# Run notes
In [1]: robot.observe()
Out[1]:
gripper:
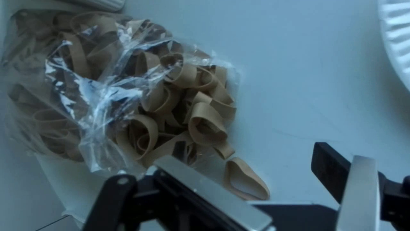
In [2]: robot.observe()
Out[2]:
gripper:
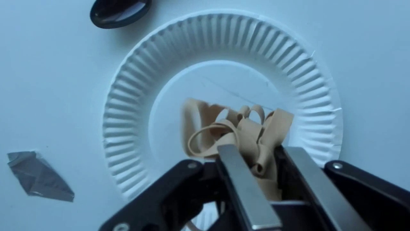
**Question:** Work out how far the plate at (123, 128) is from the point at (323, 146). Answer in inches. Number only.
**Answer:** 7.5

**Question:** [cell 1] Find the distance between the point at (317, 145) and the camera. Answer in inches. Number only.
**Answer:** 6.2

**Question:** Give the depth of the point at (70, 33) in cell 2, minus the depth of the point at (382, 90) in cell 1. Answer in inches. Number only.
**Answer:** 1.6

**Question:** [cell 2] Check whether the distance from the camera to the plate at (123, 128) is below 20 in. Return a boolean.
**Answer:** True

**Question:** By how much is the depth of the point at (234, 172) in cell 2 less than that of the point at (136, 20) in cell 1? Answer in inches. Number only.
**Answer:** 4.6

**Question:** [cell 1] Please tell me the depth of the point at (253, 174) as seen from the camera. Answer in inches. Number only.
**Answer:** 8.8

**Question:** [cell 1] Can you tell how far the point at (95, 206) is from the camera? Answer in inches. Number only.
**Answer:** 3.4

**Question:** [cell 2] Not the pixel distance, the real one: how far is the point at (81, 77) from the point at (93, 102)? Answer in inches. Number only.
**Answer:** 1.0

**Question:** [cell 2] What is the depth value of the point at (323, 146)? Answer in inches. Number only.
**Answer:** 9.0

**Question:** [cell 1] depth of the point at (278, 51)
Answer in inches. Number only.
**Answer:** 8.3

